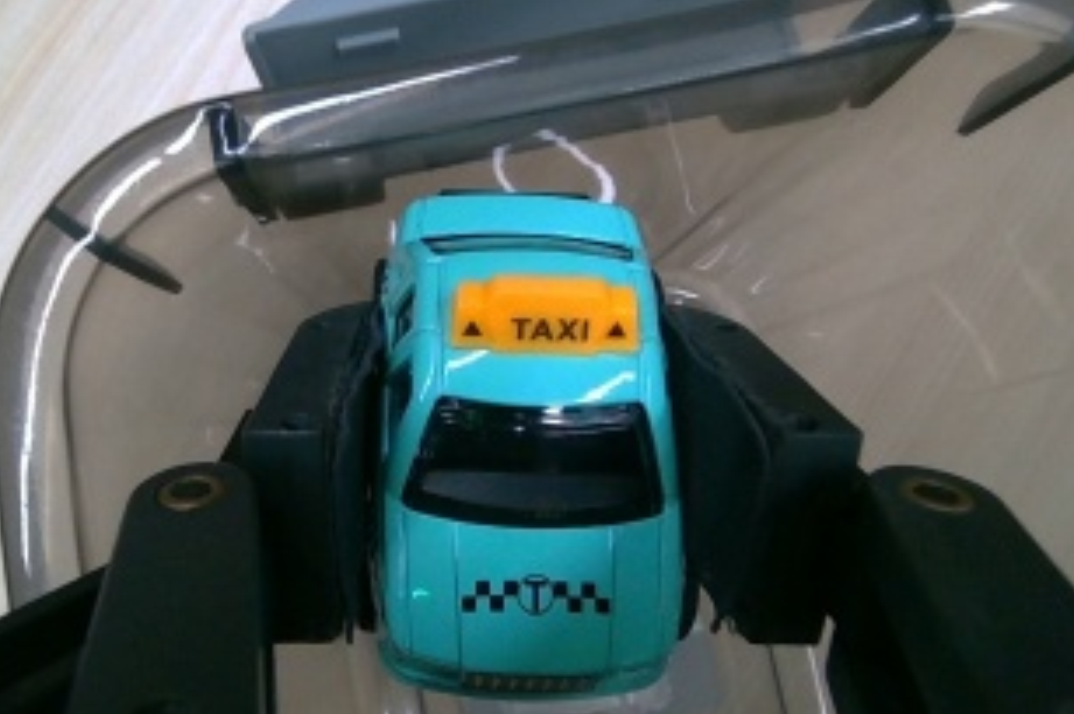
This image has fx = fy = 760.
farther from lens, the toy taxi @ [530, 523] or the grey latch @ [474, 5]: The grey latch.
